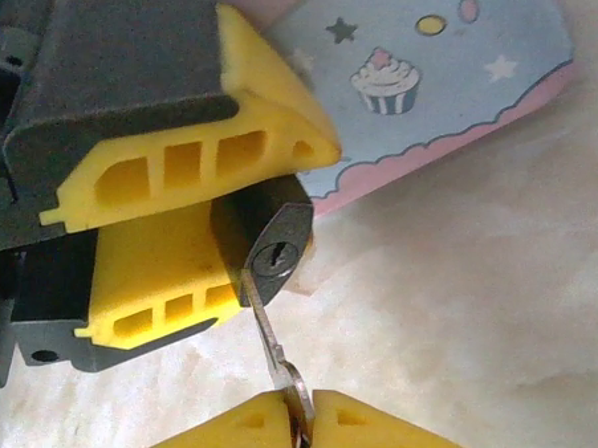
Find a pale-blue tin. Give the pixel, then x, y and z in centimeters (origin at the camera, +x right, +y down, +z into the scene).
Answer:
[436,35], at (3.2, -4.4, 12.2)

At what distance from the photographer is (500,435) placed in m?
0.114

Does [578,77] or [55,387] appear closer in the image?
[578,77]

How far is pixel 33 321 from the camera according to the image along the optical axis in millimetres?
110

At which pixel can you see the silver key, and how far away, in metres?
(273, 353), 0.093 metres

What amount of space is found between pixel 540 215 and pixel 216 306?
85 millimetres

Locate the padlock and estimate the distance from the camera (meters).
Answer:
(279,249), 0.114 meters

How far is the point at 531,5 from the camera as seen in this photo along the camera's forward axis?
118mm

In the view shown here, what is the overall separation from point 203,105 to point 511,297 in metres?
0.087

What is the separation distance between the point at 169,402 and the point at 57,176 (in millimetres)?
157

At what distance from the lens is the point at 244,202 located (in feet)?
0.375

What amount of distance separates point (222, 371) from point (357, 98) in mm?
119

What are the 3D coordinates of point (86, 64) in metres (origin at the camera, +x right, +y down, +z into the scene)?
(-0.037, -0.028, 0.089)

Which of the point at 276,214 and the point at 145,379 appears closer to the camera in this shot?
the point at 276,214

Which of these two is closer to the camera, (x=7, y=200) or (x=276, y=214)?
(x=7, y=200)

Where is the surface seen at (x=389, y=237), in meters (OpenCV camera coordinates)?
(0.029, 0.004, 0.167)

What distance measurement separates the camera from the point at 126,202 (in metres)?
0.095

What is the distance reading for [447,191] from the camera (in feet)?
0.520

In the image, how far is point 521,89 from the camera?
132 millimetres

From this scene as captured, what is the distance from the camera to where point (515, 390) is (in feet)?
0.382
